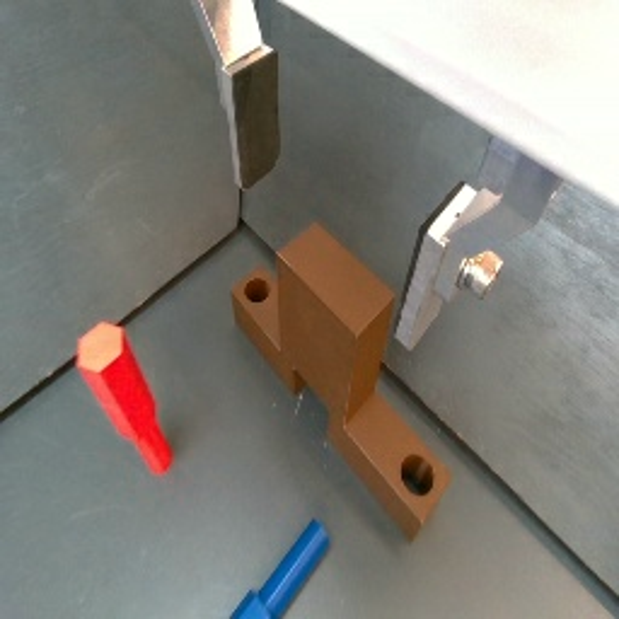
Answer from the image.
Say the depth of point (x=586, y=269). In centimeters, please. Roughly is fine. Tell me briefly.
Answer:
Approximately 22 cm.
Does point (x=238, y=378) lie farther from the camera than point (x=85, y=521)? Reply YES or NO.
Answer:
YES
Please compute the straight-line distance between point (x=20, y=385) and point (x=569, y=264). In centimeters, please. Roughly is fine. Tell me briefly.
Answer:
Estimated: 37 cm.
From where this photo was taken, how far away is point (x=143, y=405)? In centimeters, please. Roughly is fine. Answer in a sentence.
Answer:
I'd say 21 cm.
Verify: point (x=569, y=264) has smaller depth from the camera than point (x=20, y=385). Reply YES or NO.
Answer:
YES
